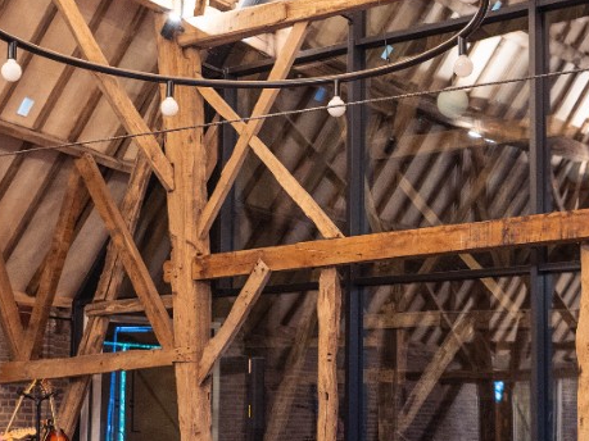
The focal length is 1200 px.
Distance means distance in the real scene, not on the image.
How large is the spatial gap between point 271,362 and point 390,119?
249 cm

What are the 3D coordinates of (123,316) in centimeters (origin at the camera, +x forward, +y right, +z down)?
(1244, -175, 99)

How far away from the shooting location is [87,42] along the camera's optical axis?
405 inches

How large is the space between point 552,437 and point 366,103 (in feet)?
10.9

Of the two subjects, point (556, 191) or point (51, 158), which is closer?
point (556, 191)

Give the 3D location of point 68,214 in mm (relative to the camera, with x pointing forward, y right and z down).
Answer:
(12293, -2261, -46)

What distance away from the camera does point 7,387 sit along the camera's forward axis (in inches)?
488

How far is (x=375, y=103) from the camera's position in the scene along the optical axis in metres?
11.0

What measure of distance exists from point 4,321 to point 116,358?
152cm

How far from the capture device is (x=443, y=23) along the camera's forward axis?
10506mm

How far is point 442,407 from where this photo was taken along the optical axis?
9953mm

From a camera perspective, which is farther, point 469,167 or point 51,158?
point 51,158

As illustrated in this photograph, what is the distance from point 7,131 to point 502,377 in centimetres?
524

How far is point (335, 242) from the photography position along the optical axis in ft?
32.5

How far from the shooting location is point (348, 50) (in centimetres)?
1089

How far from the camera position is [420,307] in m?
10.2

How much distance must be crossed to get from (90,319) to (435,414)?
4.16m

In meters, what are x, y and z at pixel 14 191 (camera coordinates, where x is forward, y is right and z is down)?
(12.18, -2.77, -0.27)

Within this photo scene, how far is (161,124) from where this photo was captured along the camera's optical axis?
11.8 m

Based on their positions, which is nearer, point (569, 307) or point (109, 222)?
point (569, 307)

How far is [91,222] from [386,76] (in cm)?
389
